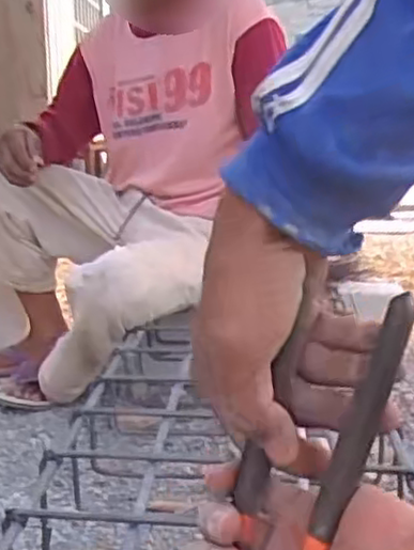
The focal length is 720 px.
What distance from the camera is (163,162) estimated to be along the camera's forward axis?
1.350m

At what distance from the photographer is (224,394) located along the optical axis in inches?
12.18

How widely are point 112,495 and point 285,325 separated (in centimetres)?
74.7

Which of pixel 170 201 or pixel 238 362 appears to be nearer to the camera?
pixel 238 362

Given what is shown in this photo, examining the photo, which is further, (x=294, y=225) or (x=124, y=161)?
(x=124, y=161)

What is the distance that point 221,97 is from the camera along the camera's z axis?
1.319m

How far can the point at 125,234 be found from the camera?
4.386ft

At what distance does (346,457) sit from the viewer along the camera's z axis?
319mm

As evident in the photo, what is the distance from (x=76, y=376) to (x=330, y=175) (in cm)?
93.7

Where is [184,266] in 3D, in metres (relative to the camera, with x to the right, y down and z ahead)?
(-0.035, -0.013, 1.117)

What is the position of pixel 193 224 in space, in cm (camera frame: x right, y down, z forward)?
(-2.4, -8.4, 123.3)

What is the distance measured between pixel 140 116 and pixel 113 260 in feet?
1.348

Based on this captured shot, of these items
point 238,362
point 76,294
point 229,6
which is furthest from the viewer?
point 229,6

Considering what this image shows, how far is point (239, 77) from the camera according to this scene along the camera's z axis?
1337mm

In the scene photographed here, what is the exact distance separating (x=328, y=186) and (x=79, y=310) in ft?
2.521

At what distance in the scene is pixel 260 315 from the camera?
0.305 m

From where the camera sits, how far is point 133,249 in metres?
1.063

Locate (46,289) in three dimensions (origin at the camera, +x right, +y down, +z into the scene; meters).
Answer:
(-0.329, 0.030, 1.467)

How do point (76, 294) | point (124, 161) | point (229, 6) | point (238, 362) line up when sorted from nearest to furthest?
1. point (238, 362)
2. point (76, 294)
3. point (229, 6)
4. point (124, 161)

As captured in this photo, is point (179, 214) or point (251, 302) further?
point (179, 214)

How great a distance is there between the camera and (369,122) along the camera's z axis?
0.310 metres

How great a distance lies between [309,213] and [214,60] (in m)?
1.035

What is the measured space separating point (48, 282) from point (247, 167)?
1199 millimetres
